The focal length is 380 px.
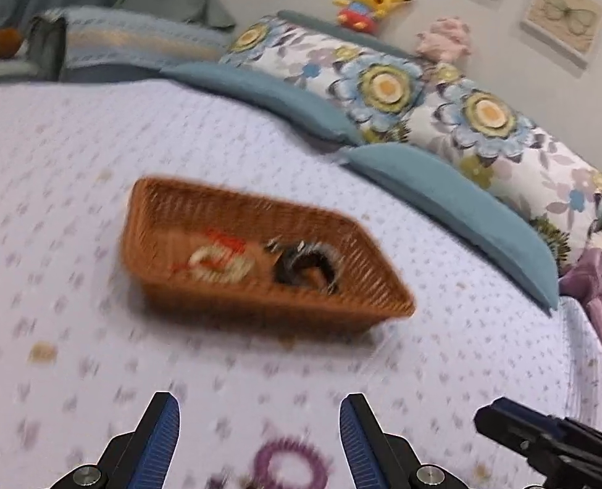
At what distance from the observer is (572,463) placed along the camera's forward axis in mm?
130

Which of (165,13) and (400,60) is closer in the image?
(400,60)

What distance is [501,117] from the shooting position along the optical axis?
0.977 meters

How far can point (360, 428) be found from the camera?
93 mm

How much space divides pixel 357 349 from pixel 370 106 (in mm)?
911

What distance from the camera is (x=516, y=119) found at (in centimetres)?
97.5

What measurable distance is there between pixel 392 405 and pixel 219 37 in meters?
1.469

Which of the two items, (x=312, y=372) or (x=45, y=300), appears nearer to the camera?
(x=45, y=300)

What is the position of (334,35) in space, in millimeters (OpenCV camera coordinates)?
(137, -772, 1248)

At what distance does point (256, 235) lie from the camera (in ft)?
1.525

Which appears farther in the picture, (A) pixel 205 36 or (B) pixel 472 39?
(A) pixel 205 36

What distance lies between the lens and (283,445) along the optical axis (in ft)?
0.798

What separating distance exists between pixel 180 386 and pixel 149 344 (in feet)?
0.150

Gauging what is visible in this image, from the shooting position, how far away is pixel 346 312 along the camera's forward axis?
0.336 m

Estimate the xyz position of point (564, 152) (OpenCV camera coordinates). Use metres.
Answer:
(0.791, -0.306, 0.924)

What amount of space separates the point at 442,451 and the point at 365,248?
25.9cm

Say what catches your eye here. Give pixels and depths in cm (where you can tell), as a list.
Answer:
- wicker basket [365,243]: 47.4 cm
- dark bracelet [305,262]
- purple beaded bracelet [291,470]

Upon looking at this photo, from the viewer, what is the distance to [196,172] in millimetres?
602
